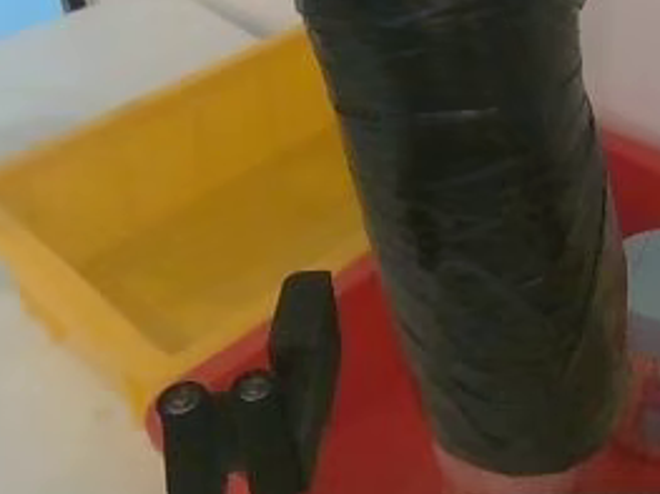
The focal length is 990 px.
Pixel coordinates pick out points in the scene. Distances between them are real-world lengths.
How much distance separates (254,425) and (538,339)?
53 mm

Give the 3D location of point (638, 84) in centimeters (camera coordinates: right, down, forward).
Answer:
(14.8, -7.7, 45.5)

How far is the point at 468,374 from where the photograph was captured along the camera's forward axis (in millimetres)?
183

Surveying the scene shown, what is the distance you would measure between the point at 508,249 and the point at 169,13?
593 mm

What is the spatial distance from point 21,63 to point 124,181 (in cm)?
20.8

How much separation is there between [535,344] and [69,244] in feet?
1.275

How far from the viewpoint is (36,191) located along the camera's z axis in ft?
1.652

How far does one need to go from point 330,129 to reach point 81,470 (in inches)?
9.69

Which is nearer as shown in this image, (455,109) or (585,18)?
(455,109)

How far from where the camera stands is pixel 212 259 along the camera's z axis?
0.528m

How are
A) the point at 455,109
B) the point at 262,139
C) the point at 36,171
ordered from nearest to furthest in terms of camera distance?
the point at 455,109 → the point at 36,171 → the point at 262,139

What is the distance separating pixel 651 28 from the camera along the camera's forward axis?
43.1 cm

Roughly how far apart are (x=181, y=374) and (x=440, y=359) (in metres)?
0.200

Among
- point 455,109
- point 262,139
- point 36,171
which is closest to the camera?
point 455,109

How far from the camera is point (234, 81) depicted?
1.792ft

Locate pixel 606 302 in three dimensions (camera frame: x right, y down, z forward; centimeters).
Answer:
(5.1, 1.1, 18.0)

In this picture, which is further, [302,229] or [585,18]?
[302,229]

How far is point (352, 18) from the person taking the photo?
149mm

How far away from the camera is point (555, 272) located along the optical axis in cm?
16.9

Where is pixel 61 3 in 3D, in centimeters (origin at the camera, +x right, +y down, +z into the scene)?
(-24.8, -22.9, 95.4)

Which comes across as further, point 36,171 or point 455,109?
point 36,171

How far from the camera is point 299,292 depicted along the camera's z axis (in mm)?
179

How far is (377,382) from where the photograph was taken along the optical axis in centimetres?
43.2
